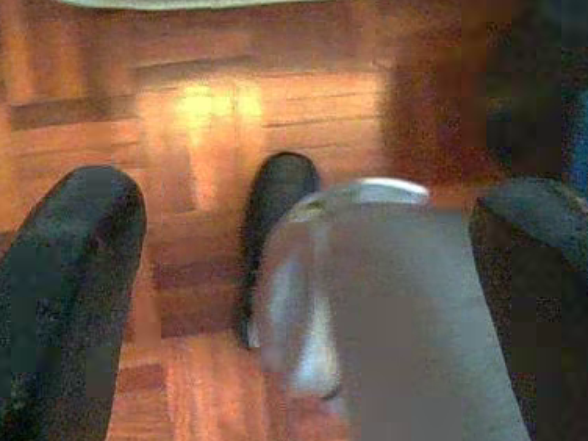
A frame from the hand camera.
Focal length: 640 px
(1) Could you estimate how far point (190, 52) is from the camera (millimetres)? Roughly is fine. Tell me briefly.
Solution: 628mm.
(2) Distance of point (286, 163) from the lens (millimetres)? Roughly is fine. Tell me briefly.
Solution: That's 632mm.
(3) Are the camera and point (200, 44) separated by more than 300mm?
Solution: yes
(4) What is the depth value of point (379, 168) (millimetres)? Roughly is fine. Tell me briefly.
Solution: 652mm.
(5) What's the camera's distance to point (94, 5) (millimetres)? Roughly is fine. Tell me briefly.
Solution: Its depth is about 580mm.
(6) Is point (318, 71) more than 990mm from where the picture was taken?
Solution: no
(7) How far back from the lens is point (257, 66) (millimetres)? Roughly is fine. Tell me briefly.
Solution: 633mm, roughly.
